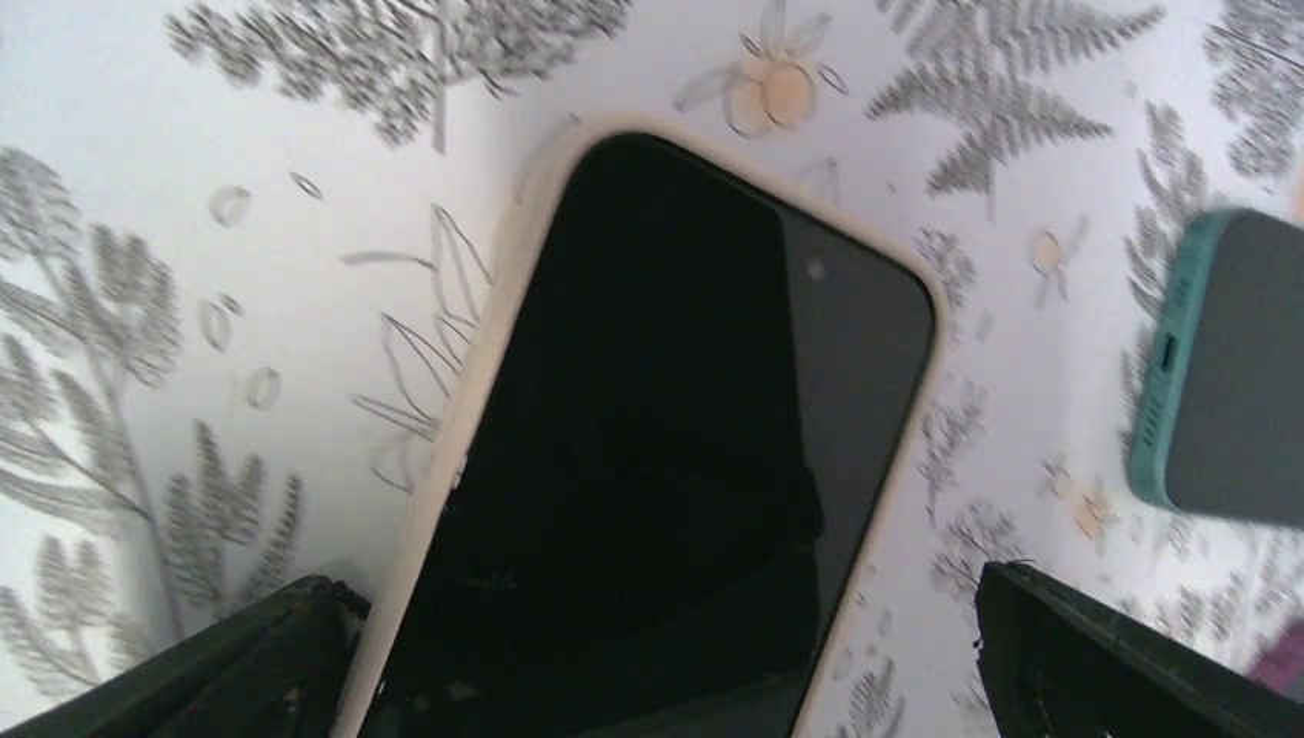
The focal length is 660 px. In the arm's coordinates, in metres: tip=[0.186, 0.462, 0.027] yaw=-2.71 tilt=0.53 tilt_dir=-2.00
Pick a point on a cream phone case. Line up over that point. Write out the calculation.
Cream phone case: pixel (661, 415)
Spot straight below the gripper: (637, 577)
Error right in the image ≈ 0.005 m
Error up in the image ≈ 0.027 m
Image right, in the arm's axes = (cos(yaw), sin(yaw)) = (cos(-2.71), sin(-2.71)) = (-0.908, -0.418)
Image up, in the arm's axes = (-sin(yaw), cos(yaw)) = (0.418, -0.908)
Move = error right · image right + error up · image up = 0.005 · (-0.908, -0.418) + 0.027 · (0.418, -0.908) = (0.007, -0.027) m
New position = tip + move = (0.186, 0.462) + (0.007, -0.027) = (0.193, 0.435) m
Distance to move = √(0.007² + (-0.027)²) = 0.028 m
Lined up already (within 0.02 m)? 0.028 ≥ 0.02, so no
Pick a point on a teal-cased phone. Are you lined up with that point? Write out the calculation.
Teal-cased phone: pixel (1230, 369)
Spot straight below the gripper: (637, 577)
Error right in the image ≈ 0.144 m
Error up in the image ≈ 0.027 m
Image right, in the arm's axes = (cos(yaw), sin(yaw)) = (cos(-2.71), sin(-2.71)) = (-0.908, -0.418)
Image up, in the arm's axes = (-sin(yaw), cos(yaw)) = (0.418, -0.908)
Move = error right · image right + error up · image up = 0.144 · (-0.908, -0.418) + 0.027 · (0.418, -0.908) = (-0.119, -0.085) m
New position = tip + move = (0.186, 0.462) + (-0.119, -0.085) = (0.067, 0.377) m
Distance to move = √((-0.119)² + (-0.085)²) = 0.146 m
Lined up (within 0.02 m)? 0.146 ≥ 0.02, so no
